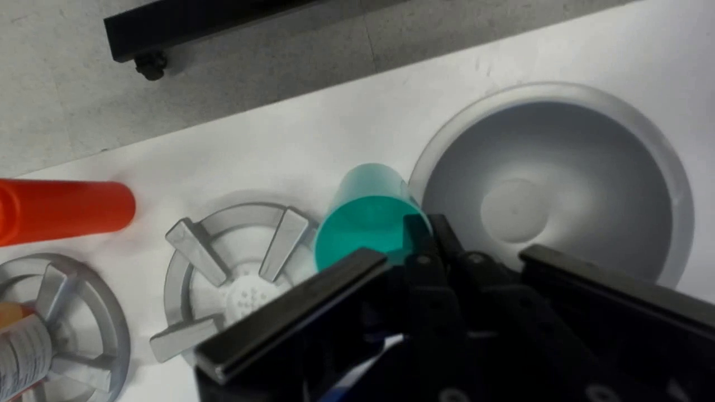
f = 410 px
Depth estimate for the white counter at (280, 132), please. (Unit: mm)

273 mm

Which lies at a shorter distance from the camera: the red bottle at (69, 212) or pixel (93, 134)?

The red bottle at (69, 212)

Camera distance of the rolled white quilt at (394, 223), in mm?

Not in the image

Of pixel (561, 198) and pixel (350, 285), which sits deeper in the scene?

Pixel (561, 198)

please estimate depth for the grey sink at (564, 139)
(Unit: mm)

258 mm

